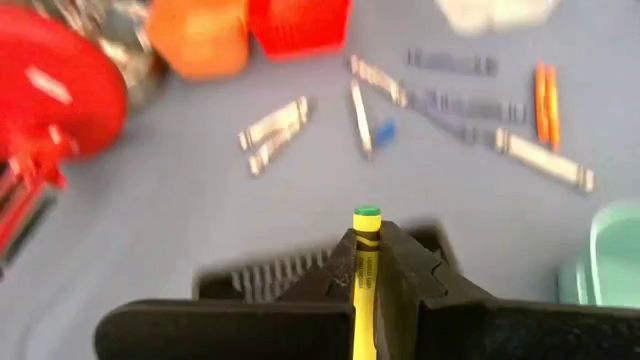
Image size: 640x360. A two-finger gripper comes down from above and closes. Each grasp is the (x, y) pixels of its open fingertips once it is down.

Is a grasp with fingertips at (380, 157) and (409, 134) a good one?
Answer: No

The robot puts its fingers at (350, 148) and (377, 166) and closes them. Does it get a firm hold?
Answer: No

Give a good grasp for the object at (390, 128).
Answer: [[371, 128], [398, 144]]

